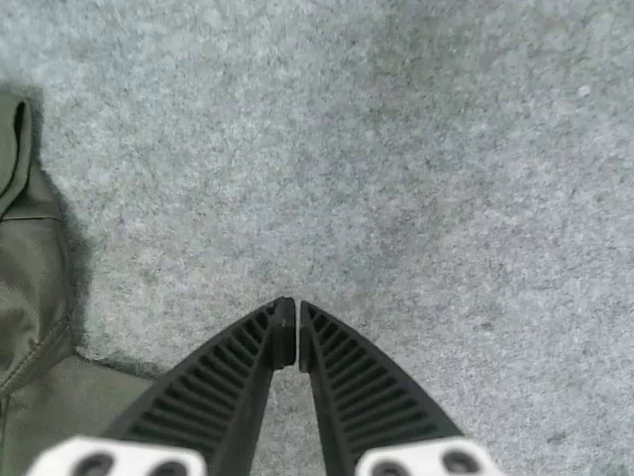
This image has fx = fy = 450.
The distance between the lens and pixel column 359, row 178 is 23.3 cm.
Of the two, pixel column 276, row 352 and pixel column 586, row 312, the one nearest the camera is pixel column 276, row 352.
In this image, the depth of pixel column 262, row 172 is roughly 22.9 cm.
